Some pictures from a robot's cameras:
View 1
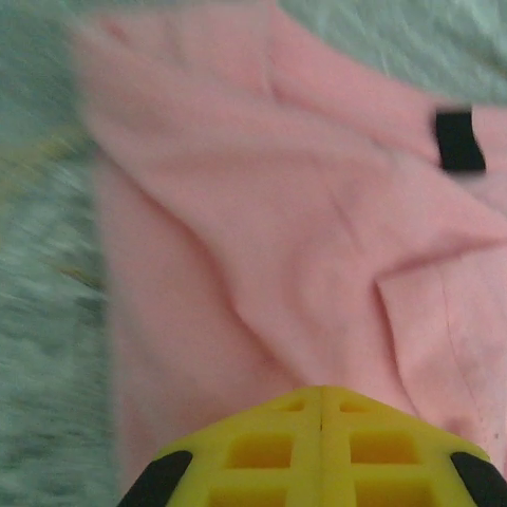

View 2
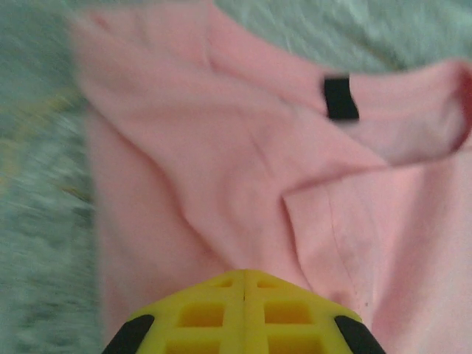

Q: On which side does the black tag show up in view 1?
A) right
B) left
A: A)
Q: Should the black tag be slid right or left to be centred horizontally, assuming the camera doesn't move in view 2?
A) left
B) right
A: A)
